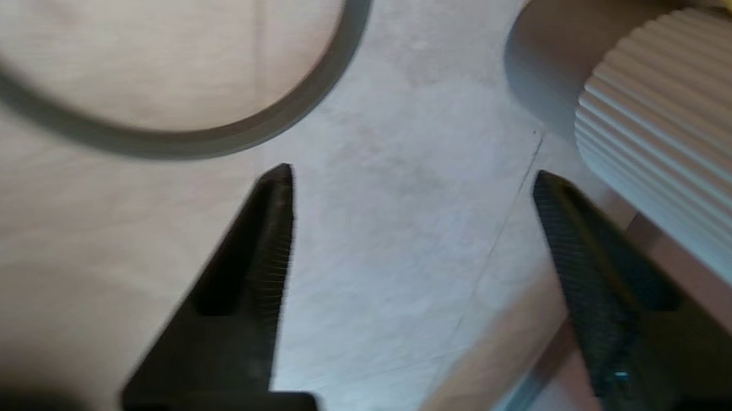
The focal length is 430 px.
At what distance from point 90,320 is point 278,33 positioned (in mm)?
315

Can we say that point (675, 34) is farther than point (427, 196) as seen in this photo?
No

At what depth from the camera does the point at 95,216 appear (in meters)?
0.336

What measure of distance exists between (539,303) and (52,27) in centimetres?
71.7

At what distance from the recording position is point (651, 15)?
10.59 inches

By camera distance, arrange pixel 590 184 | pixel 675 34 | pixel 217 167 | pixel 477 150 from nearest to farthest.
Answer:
1. pixel 675 34
2. pixel 217 167
3. pixel 477 150
4. pixel 590 184

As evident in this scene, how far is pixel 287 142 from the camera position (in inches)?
13.81

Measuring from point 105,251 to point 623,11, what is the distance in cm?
43.2

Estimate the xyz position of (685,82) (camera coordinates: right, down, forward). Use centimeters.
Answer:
(18.5, -7.1, 23.8)

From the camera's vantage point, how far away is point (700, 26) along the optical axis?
0.246m

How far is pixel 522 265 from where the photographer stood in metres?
0.614

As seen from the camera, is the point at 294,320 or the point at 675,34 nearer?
the point at 675,34

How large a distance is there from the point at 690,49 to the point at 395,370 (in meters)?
0.578

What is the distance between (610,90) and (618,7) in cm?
6.3

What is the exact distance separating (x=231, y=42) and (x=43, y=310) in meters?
0.287

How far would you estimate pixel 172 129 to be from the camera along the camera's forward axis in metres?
0.311

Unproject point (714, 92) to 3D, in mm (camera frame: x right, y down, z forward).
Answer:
(192, -63, 227)

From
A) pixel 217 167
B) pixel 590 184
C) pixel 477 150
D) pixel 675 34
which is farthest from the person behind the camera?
pixel 590 184

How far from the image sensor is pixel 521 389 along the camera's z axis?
0.925m

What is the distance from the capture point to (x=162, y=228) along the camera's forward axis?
14.34 inches

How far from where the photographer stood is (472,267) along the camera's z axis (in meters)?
0.570

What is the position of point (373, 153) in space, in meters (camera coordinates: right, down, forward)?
(0.006, -0.046, 0.389)

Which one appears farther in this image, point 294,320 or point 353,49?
point 294,320
